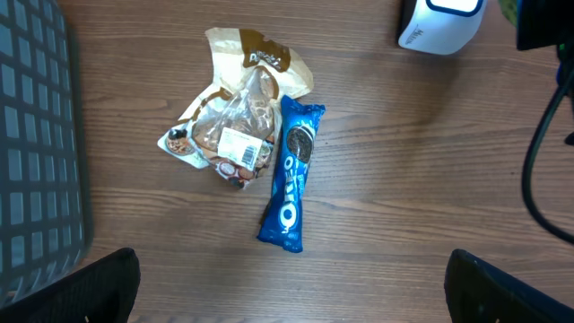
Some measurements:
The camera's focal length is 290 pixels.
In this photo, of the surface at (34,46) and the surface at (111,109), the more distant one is the surface at (111,109).
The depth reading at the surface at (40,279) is 0.268 m.
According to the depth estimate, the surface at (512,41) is 0.439 m from the camera.
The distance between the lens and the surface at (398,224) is 0.408 m.
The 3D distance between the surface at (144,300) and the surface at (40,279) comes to 0.139 m.
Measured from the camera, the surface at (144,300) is 0.379 m away.
